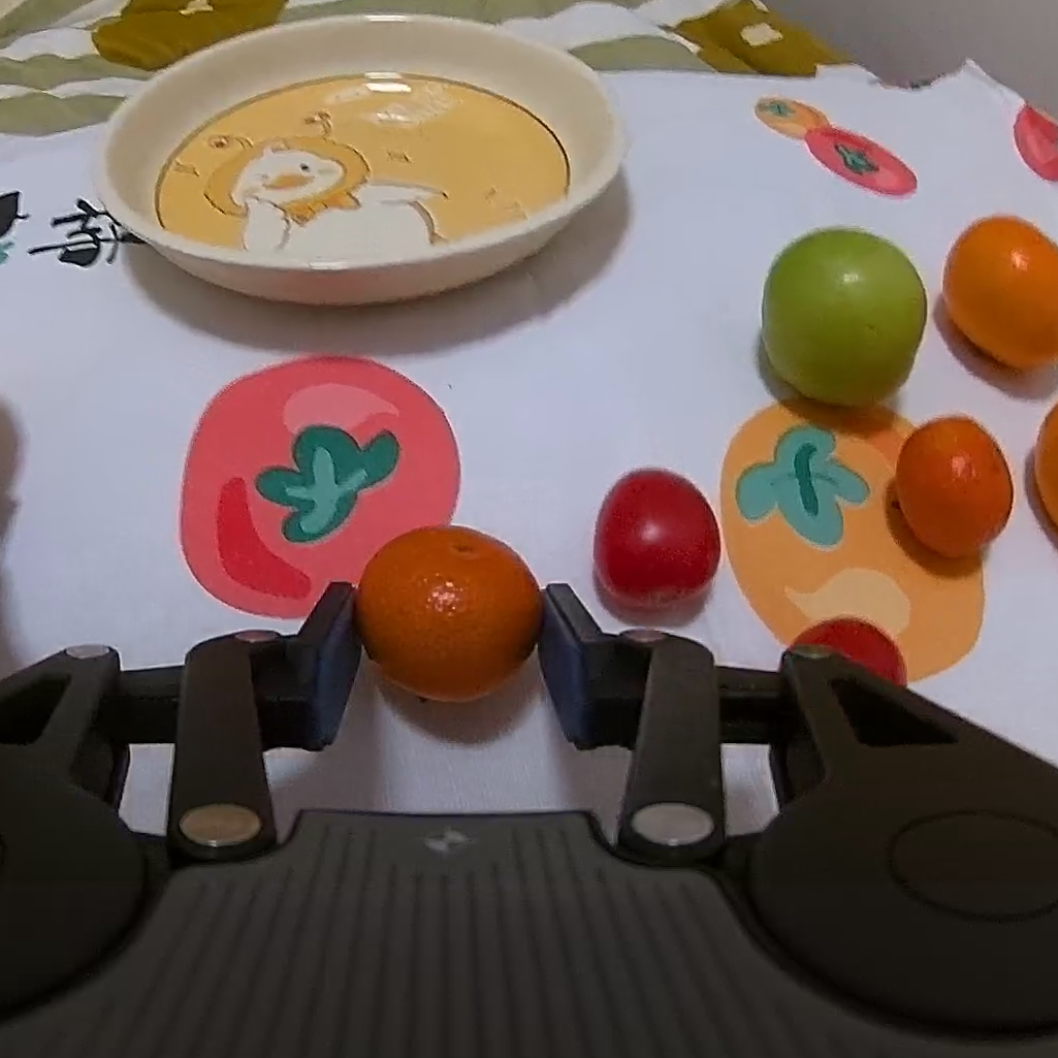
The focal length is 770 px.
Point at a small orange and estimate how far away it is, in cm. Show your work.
Pixel: (450, 611)
Edge pixels: (364, 570), (529, 653)
Apparent size = sqrt((529 - 364)**2 + (653 - 570)**2) = 185 px
Real size ~ 3.3 cm
Depth = focal length * real size / apparent size = 770 * 3.3 / 185 = 13.7 cm
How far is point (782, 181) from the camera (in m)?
0.301
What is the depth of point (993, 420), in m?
0.215
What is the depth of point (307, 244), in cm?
25.4
